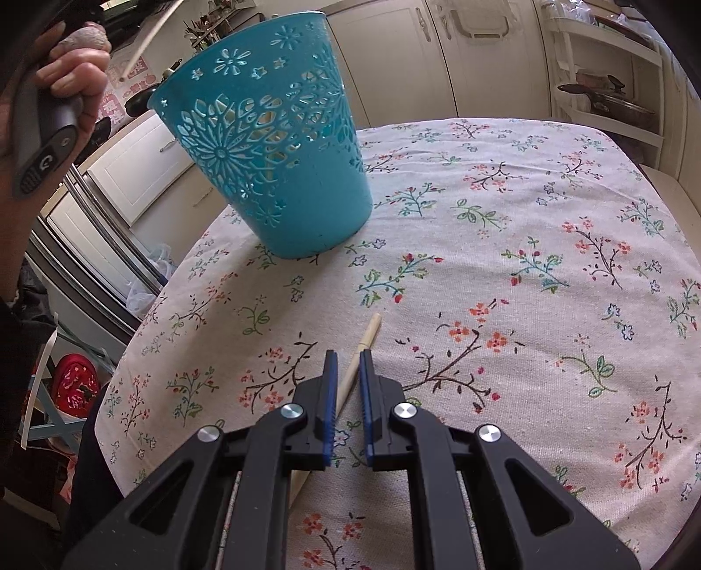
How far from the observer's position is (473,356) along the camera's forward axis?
0.367 feet

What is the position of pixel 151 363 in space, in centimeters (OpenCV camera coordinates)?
(-17.6, 6.2, 18.5)

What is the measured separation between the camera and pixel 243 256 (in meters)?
0.23

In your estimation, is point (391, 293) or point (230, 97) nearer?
point (230, 97)

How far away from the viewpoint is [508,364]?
0.335ft

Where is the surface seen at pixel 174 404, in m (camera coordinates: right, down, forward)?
(-0.126, 0.079, 0.150)

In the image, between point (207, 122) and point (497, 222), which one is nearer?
point (207, 122)

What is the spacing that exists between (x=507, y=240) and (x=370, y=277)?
0.09 metres

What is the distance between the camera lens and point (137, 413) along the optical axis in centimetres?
15.3

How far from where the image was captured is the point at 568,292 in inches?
4.25

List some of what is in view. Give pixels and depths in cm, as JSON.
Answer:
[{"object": "teal basket", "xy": [281, 145], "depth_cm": 12.8}]

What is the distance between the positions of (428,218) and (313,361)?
0.403 feet

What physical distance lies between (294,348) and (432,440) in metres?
0.10

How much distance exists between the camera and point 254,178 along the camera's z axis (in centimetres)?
14.1

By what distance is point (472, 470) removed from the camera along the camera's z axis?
0.06m

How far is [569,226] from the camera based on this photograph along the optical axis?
0.427 feet

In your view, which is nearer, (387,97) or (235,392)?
(235,392)

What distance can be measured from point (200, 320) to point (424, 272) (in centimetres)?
17.6
